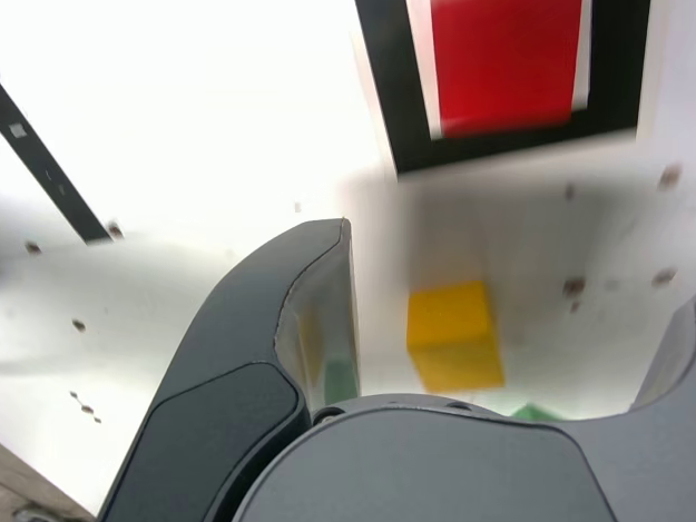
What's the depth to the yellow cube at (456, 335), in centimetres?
20.5
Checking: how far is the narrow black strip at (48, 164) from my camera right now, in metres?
0.224
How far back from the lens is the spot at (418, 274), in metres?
0.232
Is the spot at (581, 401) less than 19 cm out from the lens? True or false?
false
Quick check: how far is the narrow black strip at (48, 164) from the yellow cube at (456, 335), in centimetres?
22.5
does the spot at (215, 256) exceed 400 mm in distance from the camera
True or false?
false
